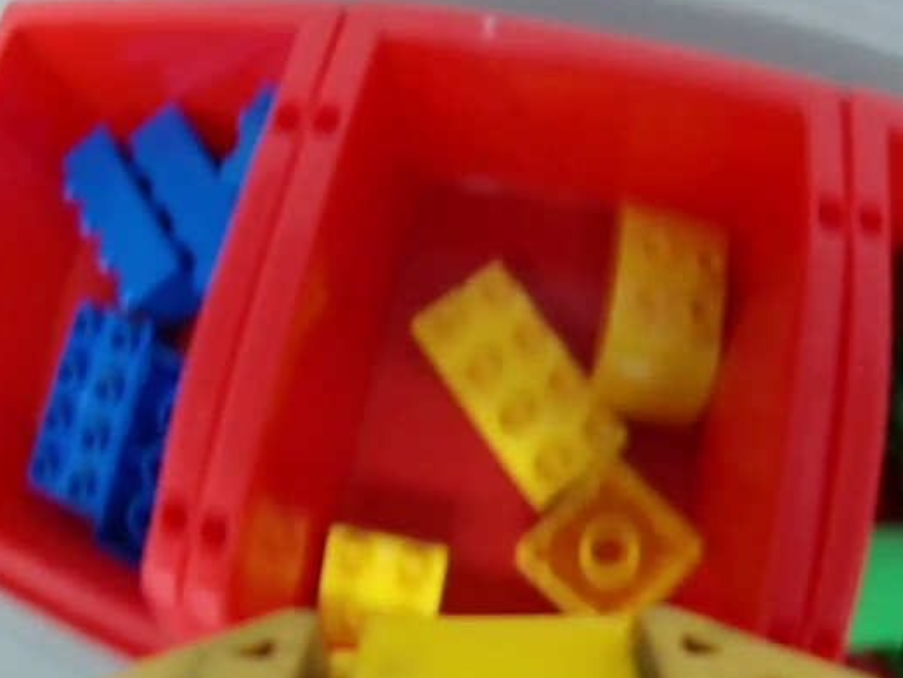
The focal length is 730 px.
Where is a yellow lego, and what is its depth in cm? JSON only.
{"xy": [486, 339], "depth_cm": 20.5}
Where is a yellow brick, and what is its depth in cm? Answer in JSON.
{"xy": [375, 573], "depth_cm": 17.9}
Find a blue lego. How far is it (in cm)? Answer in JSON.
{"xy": [139, 252], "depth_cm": 19.8}
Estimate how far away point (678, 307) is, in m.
0.190
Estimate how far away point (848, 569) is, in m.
0.120
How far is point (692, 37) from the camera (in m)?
0.246
